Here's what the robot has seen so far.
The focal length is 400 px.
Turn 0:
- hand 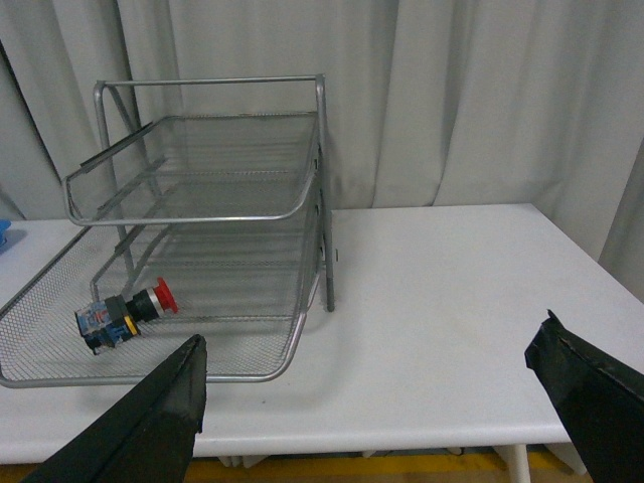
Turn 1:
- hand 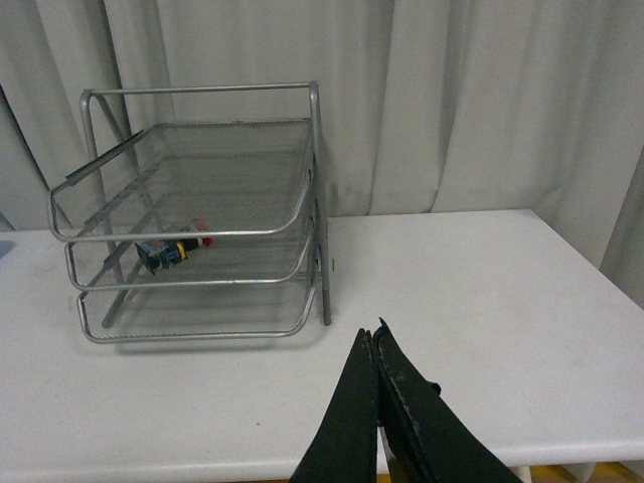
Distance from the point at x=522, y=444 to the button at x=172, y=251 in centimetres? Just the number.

40.3

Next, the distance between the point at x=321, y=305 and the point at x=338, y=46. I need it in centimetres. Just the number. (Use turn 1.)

37.4

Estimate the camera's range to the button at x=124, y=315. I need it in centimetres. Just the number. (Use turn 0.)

34.3

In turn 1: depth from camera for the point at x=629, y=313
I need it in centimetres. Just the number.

49.3

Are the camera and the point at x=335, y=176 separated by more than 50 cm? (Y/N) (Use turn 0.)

Y.

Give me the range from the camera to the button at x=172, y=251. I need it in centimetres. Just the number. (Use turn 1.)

45.8

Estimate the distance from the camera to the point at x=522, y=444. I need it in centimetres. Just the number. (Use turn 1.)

35.2

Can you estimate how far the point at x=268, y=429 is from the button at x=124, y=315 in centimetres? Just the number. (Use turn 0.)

16.5

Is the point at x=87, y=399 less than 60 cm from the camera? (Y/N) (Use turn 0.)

Y.

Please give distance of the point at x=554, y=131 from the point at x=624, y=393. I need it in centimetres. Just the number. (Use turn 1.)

43.1

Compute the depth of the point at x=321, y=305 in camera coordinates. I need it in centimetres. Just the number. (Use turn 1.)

52.9

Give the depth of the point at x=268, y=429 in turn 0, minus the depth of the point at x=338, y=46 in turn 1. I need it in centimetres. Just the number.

-21.4

